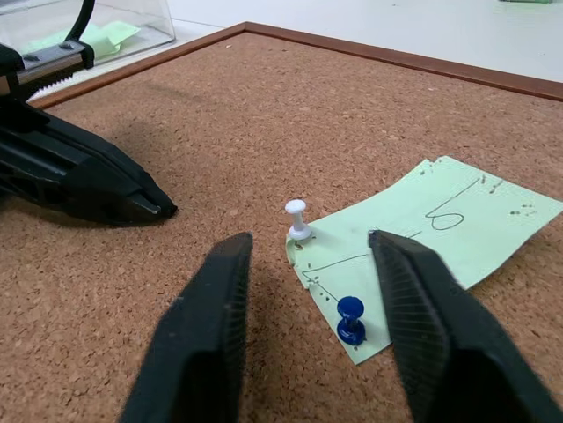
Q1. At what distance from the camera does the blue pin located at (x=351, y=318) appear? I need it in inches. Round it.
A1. 3 in.

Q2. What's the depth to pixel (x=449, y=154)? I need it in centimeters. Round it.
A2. 15 cm.

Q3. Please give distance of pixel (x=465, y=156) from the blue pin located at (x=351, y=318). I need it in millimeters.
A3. 100 mm.

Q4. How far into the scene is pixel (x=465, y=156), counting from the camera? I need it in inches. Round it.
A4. 6 in.

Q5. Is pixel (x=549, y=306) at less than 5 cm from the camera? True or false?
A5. False.

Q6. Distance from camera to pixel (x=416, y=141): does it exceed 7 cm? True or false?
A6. True.

